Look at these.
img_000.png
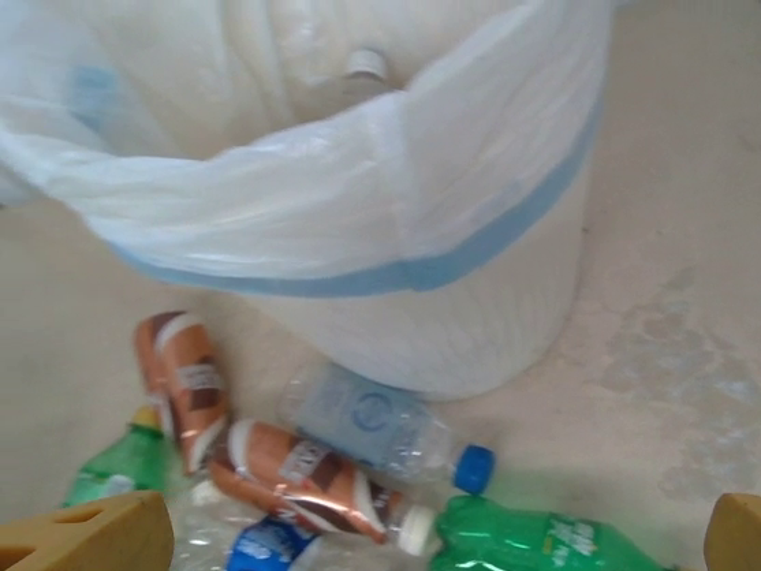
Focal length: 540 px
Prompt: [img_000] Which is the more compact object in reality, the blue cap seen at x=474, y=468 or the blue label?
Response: the blue cap

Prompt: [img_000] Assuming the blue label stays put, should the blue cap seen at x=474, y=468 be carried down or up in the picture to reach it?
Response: down

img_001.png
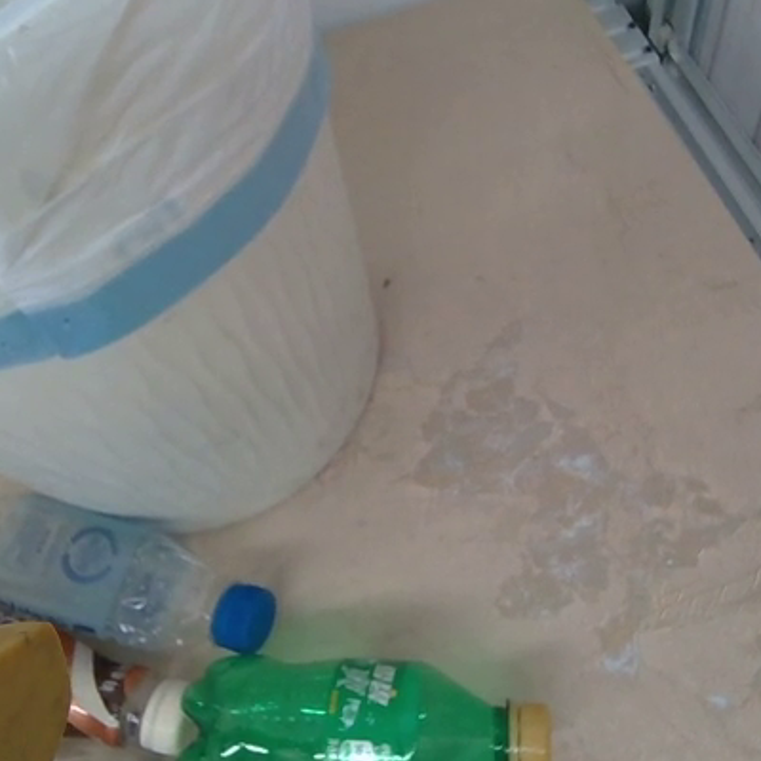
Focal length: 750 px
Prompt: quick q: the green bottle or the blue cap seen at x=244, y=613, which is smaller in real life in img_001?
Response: the blue cap

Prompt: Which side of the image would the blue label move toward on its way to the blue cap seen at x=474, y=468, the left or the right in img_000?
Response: right

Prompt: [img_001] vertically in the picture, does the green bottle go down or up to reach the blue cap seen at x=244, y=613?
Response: up

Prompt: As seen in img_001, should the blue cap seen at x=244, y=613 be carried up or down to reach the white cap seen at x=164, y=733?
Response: down

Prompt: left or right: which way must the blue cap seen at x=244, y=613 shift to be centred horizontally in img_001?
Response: right

